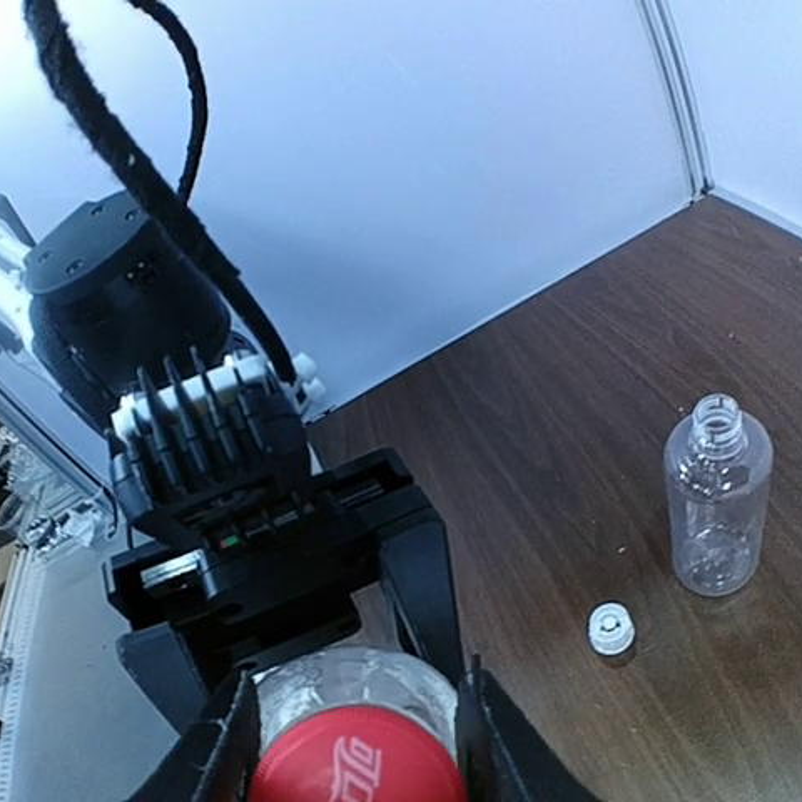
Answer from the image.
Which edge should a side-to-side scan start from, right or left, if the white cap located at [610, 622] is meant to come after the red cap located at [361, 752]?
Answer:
left
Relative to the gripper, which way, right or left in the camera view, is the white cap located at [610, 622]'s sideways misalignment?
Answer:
right
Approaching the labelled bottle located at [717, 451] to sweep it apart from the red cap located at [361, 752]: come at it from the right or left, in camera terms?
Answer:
left
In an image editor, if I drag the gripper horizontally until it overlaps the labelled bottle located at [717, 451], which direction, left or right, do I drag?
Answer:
right
